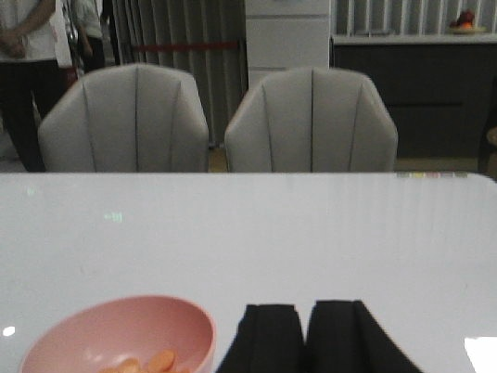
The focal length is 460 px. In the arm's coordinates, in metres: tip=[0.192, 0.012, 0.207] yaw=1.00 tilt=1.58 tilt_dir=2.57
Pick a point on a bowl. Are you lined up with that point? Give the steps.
Bowl: at (139, 327)
Where the gripper would land if it went straight down: below the picture
Offset right in the picture ≈ -0.141 m
Offset up in the picture ≈ 0.224 m
Picture right, in the arm's axes = (cos(yaw), sin(yaw)) = (cos(1.00), sin(1.00)) = (0.540, 0.841)
Picture up, in the arm's axes = (-sin(yaw), cos(yaw)) = (-0.841, 0.540)
Move = offset right × picture right + offset up × picture up = -0.141 × (0.540, 0.841) + 0.224 × (-0.841, 0.540) = (-0.265, 0.002) m
Target = tip + move = (0.192, 0.012) + (-0.265, 0.002) = (-0.073, 0.014) m
Length of the move = √((-0.265)² + 0.002²) = 0.265 m
Lined up (within 0.02 m)? 0.265 ≥ 0.02, so no
